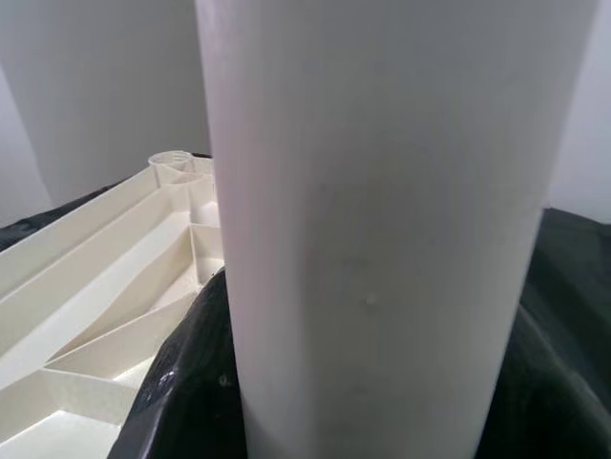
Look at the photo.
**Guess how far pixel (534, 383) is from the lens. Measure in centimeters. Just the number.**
5.6

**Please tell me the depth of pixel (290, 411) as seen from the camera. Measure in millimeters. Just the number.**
56

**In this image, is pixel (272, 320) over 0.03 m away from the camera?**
Yep.

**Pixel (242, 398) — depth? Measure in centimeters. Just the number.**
6.1

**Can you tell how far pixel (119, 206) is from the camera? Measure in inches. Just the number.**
14.0

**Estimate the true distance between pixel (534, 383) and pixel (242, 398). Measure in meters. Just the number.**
0.044

